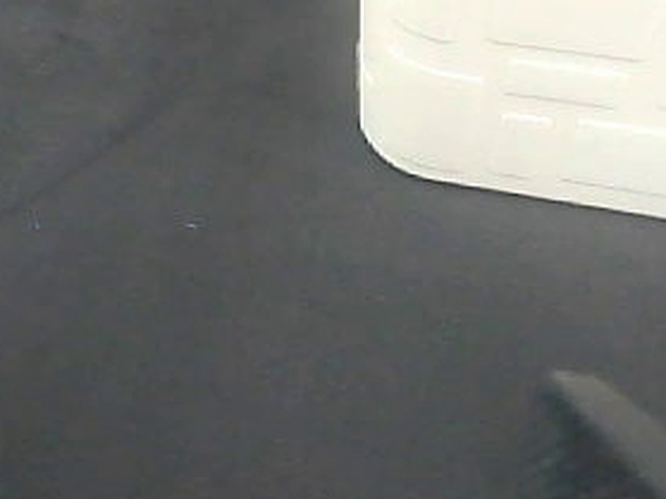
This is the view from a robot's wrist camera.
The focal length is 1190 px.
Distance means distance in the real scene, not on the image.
[INFO] Euclidean pixel (655,297)–pixel (299,204): 13 cm.
[INFO] pixel (292,213) range from camera: 44 cm.
[INFO] pixel (168,127) camera depth: 46 cm.
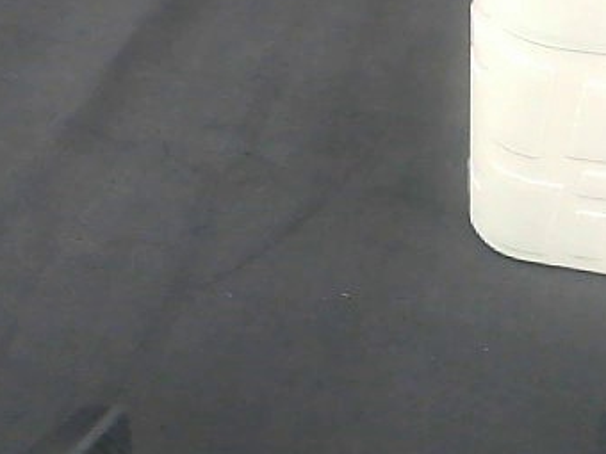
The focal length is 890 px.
[INFO] Euclidean pixel (253,321)–pixel (72,125): 18 cm.
[INFO] pixel (177,445) range from camera: 39 cm.
[INFO] pixel (594,6) camera depth: 31 cm.
